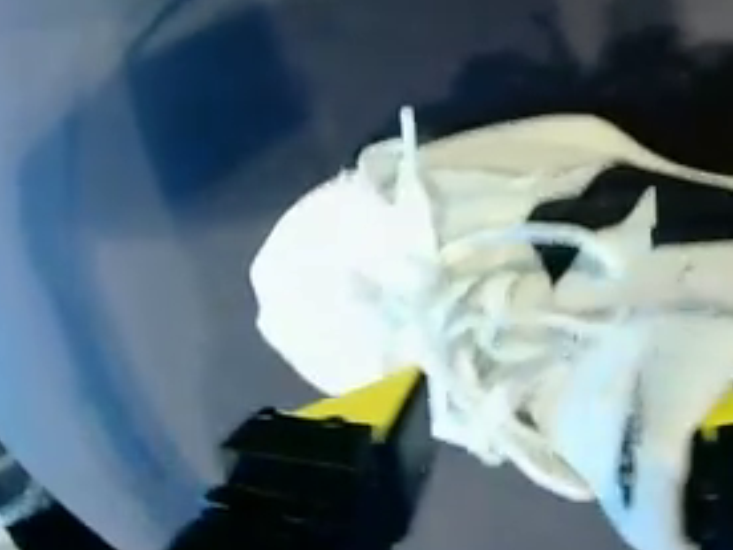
closer one? the point at x=487, y=522 / the point at x=444, y=365
Reply in plain English.

the point at x=444, y=365

What's the camera's distance to the point at x=187, y=373? Reply in plain English.

I'd estimate 34.2cm.

Compare the depth of the point at x=293, y=128 and the point at x=729, y=19. Which is farther? Reply in plain English.

The point at x=293, y=128 is deeper.

The point at x=630, y=126 is how far from the camera? Reply in plain English.

18.0cm, roughly.

If you stretched a string from the point at x=487, y=522 straight to the point at x=444, y=365, how long would it be? Reply in plain English.

About 15.2cm.

I need to know: is the point at x=423, y=508 over 17cm from the camera? Yes or no?

yes

